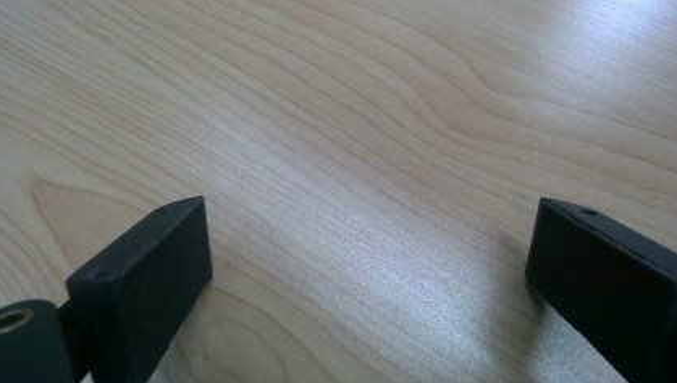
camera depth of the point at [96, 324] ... 55 millimeters.
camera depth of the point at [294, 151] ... 117 millimeters.
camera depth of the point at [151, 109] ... 125 millimeters.
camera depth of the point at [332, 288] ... 96 millimeters.
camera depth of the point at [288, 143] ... 118 millimeters.
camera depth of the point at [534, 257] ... 83 millimeters.
